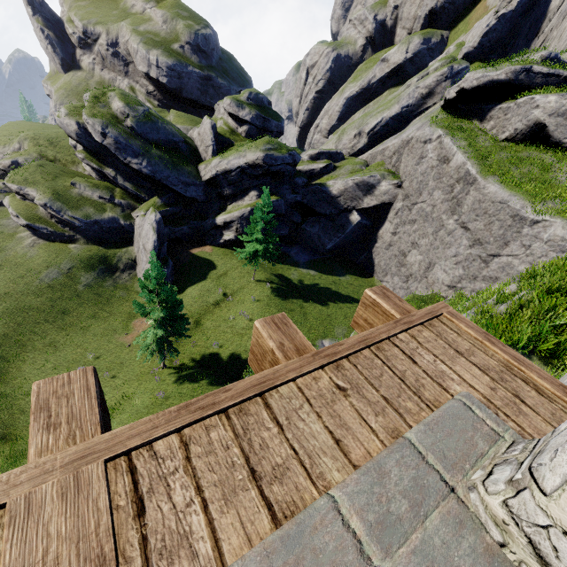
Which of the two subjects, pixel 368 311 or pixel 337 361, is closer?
pixel 337 361

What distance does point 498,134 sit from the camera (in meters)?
26.5

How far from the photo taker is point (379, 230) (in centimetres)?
3706

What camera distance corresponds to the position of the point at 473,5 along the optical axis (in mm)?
50906

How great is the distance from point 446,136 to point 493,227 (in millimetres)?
10975

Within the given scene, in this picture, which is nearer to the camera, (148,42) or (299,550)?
(299,550)

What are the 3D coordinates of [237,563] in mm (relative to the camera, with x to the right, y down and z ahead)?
(-162, 992, 1006)

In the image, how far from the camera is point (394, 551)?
3.59 feet

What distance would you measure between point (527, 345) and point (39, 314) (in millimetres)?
36607

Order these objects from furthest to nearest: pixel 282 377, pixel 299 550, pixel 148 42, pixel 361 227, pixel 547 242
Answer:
pixel 148 42
pixel 361 227
pixel 547 242
pixel 282 377
pixel 299 550

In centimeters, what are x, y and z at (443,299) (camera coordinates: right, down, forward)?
(1362, 132, 2414)

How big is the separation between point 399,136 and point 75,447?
4093 centimetres

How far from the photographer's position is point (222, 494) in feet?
3.96

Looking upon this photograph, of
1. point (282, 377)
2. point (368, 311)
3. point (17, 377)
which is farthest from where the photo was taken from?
point (17, 377)

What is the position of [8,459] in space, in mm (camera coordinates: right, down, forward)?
(-16495, 10545, 17000)

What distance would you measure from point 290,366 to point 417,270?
31863 mm

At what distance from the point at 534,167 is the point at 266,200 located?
22879 millimetres

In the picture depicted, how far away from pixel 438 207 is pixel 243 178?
20938mm

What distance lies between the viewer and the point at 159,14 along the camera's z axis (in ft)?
165

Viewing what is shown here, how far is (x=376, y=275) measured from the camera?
37.4m

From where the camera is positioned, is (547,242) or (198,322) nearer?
(547,242)

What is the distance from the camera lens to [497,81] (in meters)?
25.4

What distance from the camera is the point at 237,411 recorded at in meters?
1.52
